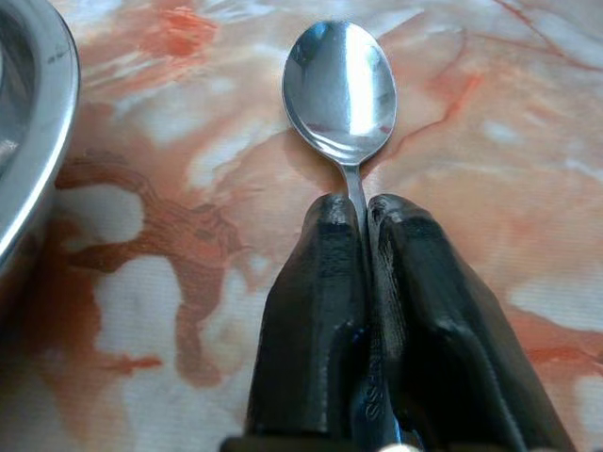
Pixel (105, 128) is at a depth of 5.2 in.
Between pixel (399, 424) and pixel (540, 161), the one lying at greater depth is pixel (540, 161).
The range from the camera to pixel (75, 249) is 4.0 in.
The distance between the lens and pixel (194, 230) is 4.2 in.
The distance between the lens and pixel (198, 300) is 3.7 in.
